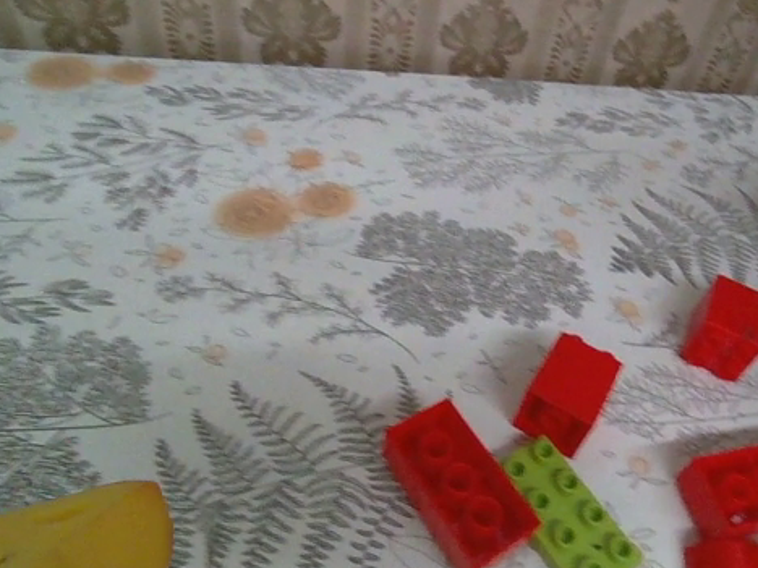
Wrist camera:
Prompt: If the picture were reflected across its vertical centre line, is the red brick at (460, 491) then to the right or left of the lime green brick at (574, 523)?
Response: right

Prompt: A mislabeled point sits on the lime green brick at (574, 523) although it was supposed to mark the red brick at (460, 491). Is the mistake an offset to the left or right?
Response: right

